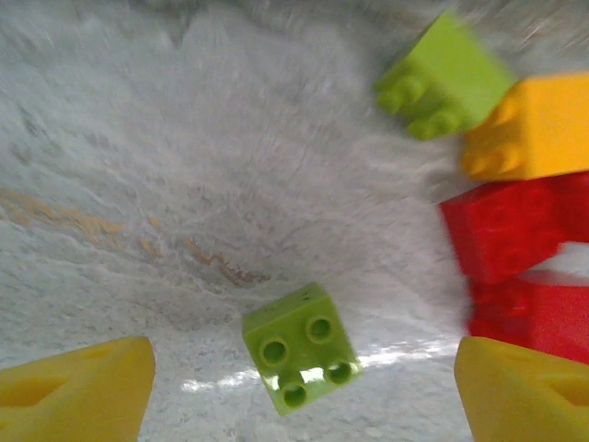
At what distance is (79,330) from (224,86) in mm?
99

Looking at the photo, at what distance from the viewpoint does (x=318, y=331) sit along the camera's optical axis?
119mm

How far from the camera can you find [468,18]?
0.464 ft

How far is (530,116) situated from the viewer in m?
0.113

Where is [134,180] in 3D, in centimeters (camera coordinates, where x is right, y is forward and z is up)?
(-5.7, 12.5, 1.4)

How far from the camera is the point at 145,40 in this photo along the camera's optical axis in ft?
0.402

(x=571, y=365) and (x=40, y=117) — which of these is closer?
(x=571, y=365)

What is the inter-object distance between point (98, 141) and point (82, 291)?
2.05 inches

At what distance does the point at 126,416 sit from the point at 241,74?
0.109 meters

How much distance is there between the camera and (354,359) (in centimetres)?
12.0

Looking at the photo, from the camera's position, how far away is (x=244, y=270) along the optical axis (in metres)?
0.133

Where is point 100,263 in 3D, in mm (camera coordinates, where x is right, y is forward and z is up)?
(-69, 125, -15)

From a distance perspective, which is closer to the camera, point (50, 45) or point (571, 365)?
point (571, 365)

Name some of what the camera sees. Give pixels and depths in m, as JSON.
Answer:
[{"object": "lime green brick", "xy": [299, 345], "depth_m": 0.119}]

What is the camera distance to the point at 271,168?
0.132 m

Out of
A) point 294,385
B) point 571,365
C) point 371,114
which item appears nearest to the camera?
point 571,365

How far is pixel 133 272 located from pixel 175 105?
60 mm

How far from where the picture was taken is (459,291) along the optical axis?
14.8cm
